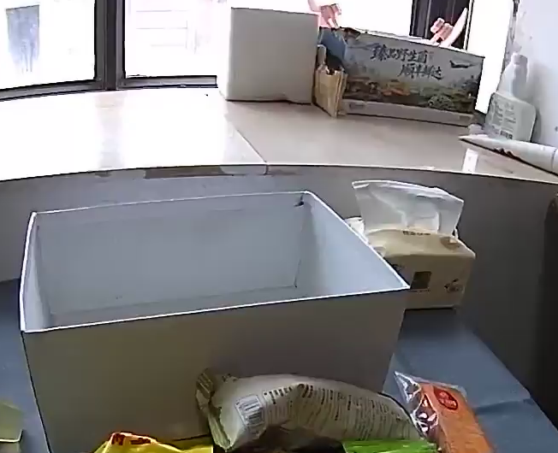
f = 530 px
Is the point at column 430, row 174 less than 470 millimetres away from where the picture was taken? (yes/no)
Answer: No
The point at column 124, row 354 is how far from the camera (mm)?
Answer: Seen from the camera, the point at column 124, row 354 lies at a depth of 335 millimetres.
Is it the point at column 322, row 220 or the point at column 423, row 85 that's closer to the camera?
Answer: Between the point at column 322, row 220 and the point at column 423, row 85, the one that comes first in depth is the point at column 322, row 220.
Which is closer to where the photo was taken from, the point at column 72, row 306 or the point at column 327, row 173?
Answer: Of the point at column 327, row 173 and the point at column 72, row 306, the one nearer the lens is the point at column 72, row 306.
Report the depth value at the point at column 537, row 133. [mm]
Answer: Looking through the camera, the point at column 537, row 133 is about 886 millimetres away.
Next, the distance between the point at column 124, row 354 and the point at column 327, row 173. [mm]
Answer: Straight-line distance, the point at column 124, row 354 to the point at column 327, row 173: 380 millimetres.
